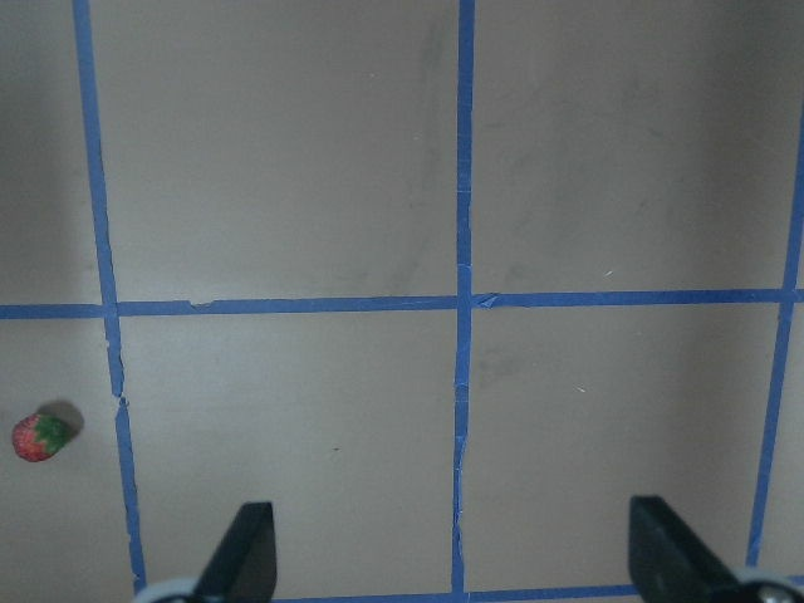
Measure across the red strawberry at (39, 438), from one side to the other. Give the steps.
Actual size ≈ 3.0 cm
Edge pixels: (22, 421), (54, 453)
Apparent size = √((54 - 22)² + (453 - 421)²) = 45 px
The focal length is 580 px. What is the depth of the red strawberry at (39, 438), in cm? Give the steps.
Depth = focal length × actual size / apparent size = 580 × 3.0 / 45 = 38.7 cm
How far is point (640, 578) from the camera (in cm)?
14.3
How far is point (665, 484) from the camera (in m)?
0.444
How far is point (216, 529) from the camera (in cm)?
43.4
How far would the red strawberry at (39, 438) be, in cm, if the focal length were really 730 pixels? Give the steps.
Depth = focal length × actual size / apparent size = 730 × 3.0 / 45 = 48.7 cm
